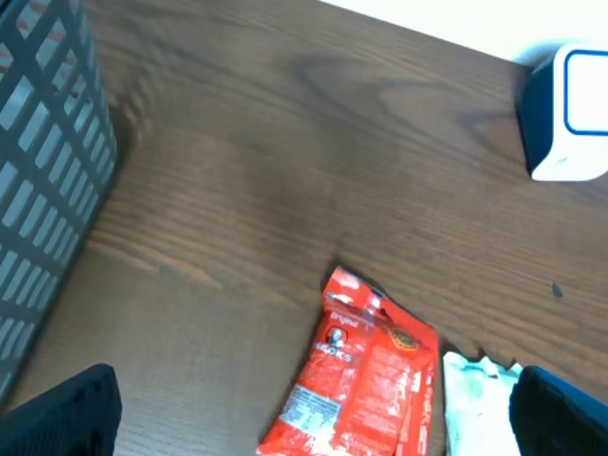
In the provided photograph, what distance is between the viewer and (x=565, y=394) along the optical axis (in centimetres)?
7.7

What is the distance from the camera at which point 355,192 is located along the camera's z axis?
461 mm

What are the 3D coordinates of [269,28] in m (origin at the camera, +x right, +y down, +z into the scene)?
(-0.039, -0.225, 0.509)

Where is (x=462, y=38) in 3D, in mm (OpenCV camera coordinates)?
(188, -225, 531)

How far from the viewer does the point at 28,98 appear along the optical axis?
0.220 m

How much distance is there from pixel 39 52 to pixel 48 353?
260 millimetres

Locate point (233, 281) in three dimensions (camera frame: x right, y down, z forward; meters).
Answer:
(-0.065, 0.049, 0.416)

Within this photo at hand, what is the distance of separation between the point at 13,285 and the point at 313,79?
0.350 m

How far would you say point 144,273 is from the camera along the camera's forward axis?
1.338ft

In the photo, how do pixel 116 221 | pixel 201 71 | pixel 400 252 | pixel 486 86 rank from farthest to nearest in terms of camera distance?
pixel 486 86, pixel 201 71, pixel 400 252, pixel 116 221

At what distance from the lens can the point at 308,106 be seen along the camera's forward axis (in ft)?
1.589

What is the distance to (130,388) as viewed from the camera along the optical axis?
378 millimetres

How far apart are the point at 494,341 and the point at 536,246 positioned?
11.5 centimetres

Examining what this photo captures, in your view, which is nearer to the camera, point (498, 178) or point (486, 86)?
point (498, 178)

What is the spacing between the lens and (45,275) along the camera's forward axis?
1.059 feet

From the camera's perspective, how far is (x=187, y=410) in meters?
0.379

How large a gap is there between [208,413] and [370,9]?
1.527 ft

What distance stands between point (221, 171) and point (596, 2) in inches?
16.23

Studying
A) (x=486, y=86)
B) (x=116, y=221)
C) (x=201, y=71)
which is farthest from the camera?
(x=486, y=86)

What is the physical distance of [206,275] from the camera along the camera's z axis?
1.361ft

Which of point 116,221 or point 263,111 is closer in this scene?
point 116,221

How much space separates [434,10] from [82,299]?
471 mm

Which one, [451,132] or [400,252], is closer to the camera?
[400,252]
